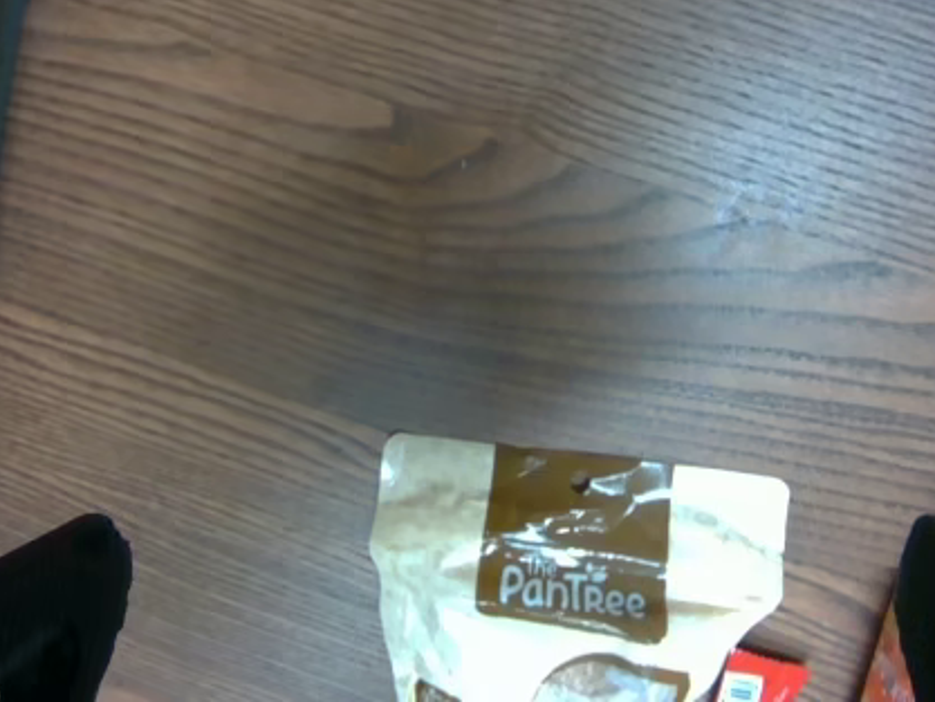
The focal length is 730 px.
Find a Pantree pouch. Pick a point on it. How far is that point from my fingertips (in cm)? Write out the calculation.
Where the fingertips would meet: pixel (494, 558), depth ≈ 9.5 cm
Pantree pouch: pixel (579, 568), depth ≈ 27.1 cm
Forward = object depth − fingertip depth = 27.1 − 9.5 = 17.6 cm
Right of the fingertips ≈ 3.0 cm
Down from the fingertips ≈ 6.6 cm
Straight-line distance = √(forward² + right² + down²) = √(17.6² + 3.0² + 6.6²) = 19.0 cm
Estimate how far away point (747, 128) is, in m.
0.26
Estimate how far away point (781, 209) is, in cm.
26.1
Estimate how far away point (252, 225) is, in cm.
28.1
